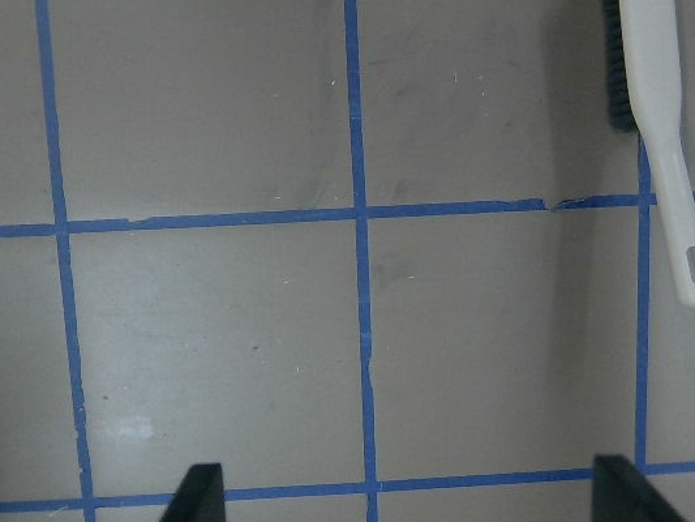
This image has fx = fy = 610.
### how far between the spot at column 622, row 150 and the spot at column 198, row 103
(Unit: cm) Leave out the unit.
34.8

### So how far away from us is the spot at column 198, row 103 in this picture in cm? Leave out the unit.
48.6

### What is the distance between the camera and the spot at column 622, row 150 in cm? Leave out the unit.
49.6

